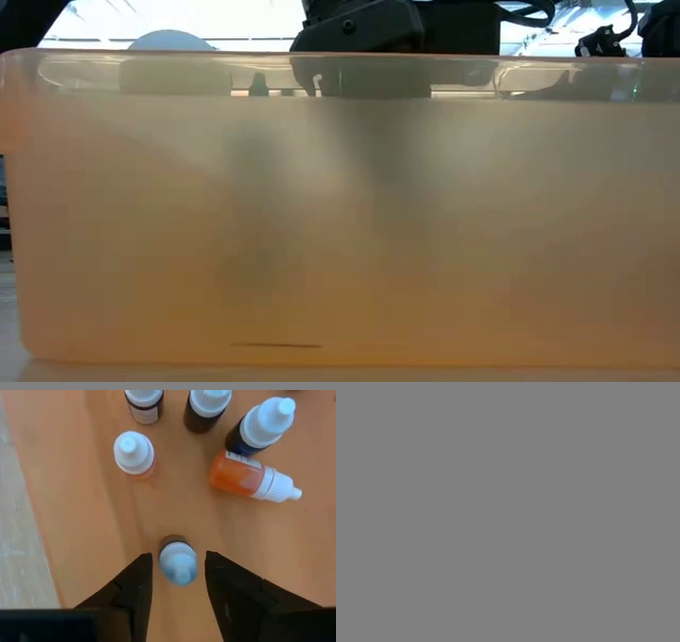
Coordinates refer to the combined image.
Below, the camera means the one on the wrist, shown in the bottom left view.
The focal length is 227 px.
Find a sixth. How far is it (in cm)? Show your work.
Position in the image: (176, 560)
Edge pixels: (160, 560), (197, 560)
Span in pixels = 197 - 160 = 37 px
Actual span: about 1.6 cm
Distance = focal length * actual span / span in pixels = 227 * 1.6 / 37 = 9.8 cm
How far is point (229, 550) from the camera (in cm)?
12.5
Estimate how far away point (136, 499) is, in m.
0.125
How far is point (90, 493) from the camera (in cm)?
12.6
